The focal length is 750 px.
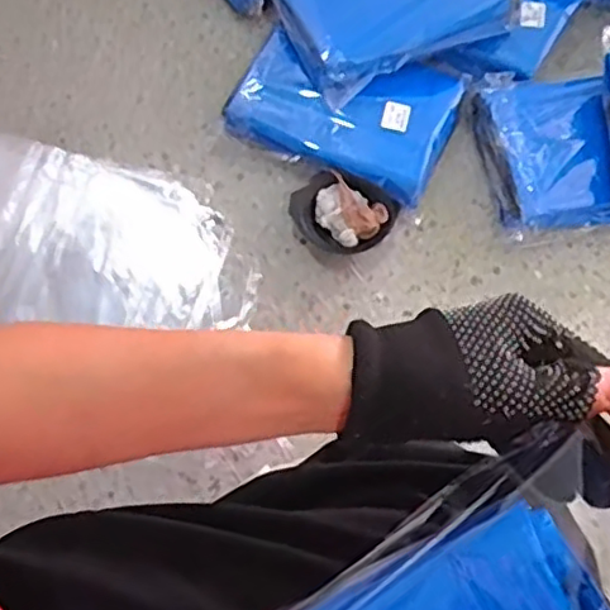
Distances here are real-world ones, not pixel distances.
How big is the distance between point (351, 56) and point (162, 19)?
303mm

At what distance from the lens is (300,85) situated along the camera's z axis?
0.930 m

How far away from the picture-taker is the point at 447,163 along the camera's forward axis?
95.7 centimetres

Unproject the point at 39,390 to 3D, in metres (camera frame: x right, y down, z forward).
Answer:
(-0.115, 0.036, 0.330)

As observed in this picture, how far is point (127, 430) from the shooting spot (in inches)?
13.57

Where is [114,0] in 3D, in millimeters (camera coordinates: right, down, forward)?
(-270, -431, 1027)

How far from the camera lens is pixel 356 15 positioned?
2.992 feet

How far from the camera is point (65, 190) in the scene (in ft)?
3.071

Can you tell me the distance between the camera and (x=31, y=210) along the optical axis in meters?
0.923

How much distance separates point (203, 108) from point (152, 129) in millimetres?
72

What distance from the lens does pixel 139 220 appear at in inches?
36.54

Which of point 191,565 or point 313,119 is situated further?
point 313,119

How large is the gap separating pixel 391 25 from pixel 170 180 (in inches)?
13.37

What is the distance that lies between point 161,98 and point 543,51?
1.684 feet

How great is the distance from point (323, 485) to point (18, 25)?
828 millimetres

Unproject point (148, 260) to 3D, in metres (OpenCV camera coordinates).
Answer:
(-0.191, -0.056, 0.914)

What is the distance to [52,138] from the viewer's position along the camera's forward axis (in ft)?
3.159

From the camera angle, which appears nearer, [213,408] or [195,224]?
[213,408]

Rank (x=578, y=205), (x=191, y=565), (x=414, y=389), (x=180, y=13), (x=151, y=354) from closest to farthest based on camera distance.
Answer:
(x=414, y=389), (x=151, y=354), (x=191, y=565), (x=578, y=205), (x=180, y=13)

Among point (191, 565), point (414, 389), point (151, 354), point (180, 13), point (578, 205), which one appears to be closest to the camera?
point (414, 389)

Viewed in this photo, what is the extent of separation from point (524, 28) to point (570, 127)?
6.01 inches

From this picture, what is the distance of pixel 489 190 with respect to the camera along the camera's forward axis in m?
0.959

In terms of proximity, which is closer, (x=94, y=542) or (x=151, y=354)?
(x=151, y=354)
